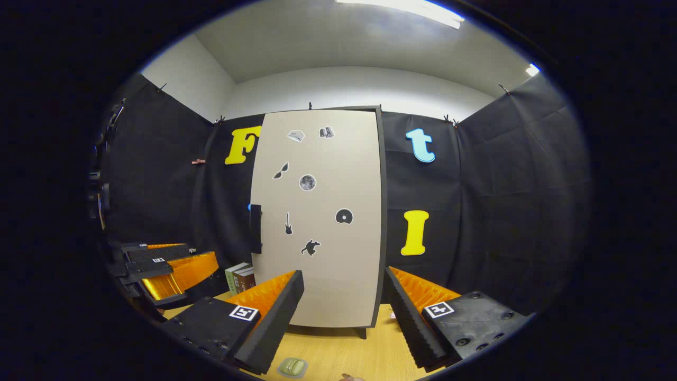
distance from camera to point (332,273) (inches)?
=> 15.0 in.
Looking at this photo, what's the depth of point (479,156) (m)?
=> 0.741 m.
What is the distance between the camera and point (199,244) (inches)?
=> 27.9 in.
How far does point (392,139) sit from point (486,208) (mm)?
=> 715 mm.
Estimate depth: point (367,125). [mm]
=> 440 mm.
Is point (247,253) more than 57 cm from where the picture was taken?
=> Yes.
